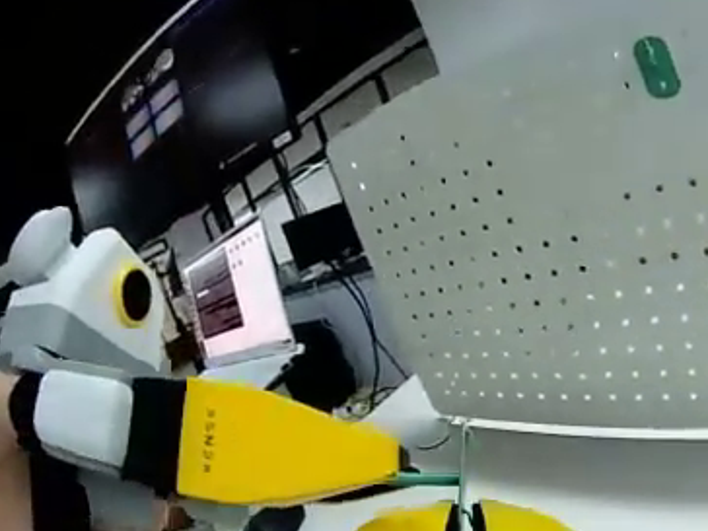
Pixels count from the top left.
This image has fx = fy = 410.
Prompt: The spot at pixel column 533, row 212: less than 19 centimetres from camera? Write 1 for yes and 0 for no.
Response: 0

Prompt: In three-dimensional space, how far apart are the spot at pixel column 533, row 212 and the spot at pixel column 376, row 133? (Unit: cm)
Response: 17.9

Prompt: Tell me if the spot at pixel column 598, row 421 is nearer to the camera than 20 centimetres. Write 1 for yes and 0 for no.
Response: 0

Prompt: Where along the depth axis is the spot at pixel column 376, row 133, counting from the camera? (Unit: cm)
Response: 40.1

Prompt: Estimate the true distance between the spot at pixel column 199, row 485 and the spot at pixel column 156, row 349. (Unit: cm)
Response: 10.0

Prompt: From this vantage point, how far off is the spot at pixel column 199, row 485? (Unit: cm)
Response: 9.2

